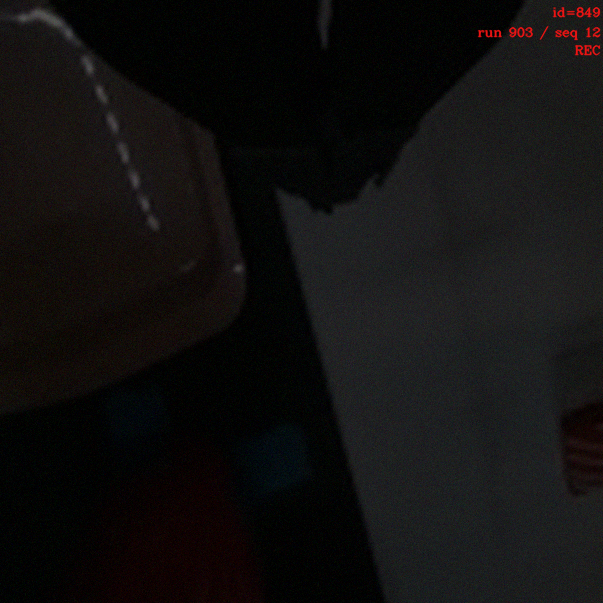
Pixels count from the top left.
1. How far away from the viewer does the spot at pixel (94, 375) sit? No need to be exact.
30 cm.
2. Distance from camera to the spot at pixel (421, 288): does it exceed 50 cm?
No.
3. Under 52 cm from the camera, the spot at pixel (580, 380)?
Yes.
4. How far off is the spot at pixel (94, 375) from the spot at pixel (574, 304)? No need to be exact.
18 cm.
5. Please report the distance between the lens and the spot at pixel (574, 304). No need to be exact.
31 cm.
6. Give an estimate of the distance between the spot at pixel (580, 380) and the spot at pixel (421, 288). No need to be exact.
8 cm.
